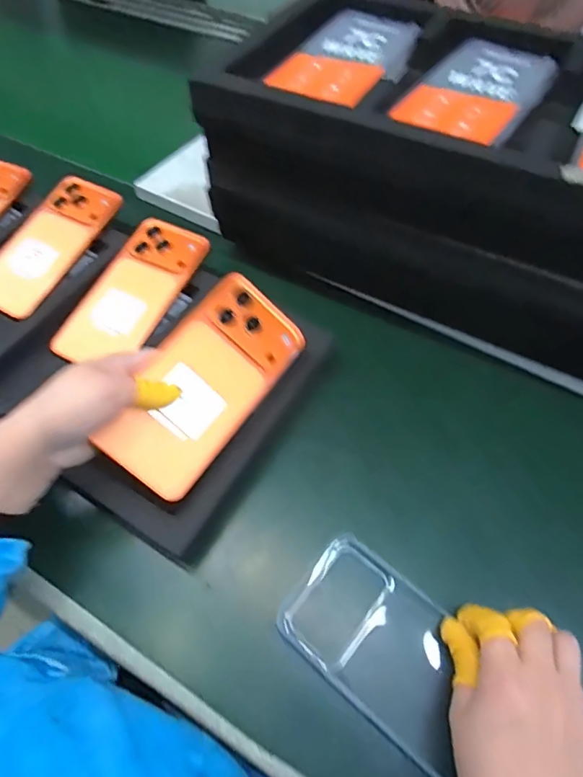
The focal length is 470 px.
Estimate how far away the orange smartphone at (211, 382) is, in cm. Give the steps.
Edge pixels: (269, 300), (128, 473)
True size across the view ≈ 16.1 cm
Size in the image = √((269 − 128)² + (473 − 300)²) = 223 px
Distance = focal length × true size ÷ size in the image = 470 × 16.1 ÷ 223 = 33.9 cm
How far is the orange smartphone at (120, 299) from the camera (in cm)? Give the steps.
Edge pixels: (175, 225), (71, 362)
True size across the view ≈ 16.0 cm
Size in the image = √((175 − 71)² + (362 − 225)²) = 172 px
Distance = focal length × true size ÷ size in the image = 470 × 16.0 ÷ 172 = 43.7 cm
